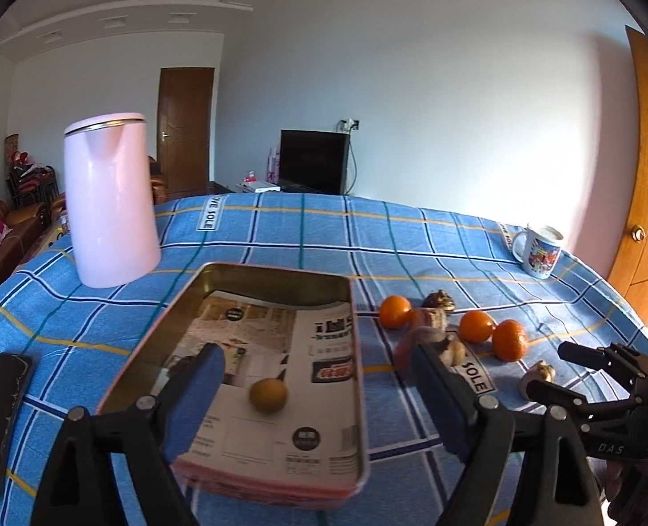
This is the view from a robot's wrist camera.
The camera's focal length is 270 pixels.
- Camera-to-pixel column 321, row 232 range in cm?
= 44.2
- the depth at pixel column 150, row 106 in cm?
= 291.5
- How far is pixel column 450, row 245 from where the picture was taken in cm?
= 47.8
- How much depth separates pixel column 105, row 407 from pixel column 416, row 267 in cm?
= 31.0
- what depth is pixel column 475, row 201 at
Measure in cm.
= 121.4
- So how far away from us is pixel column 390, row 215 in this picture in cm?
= 49.1
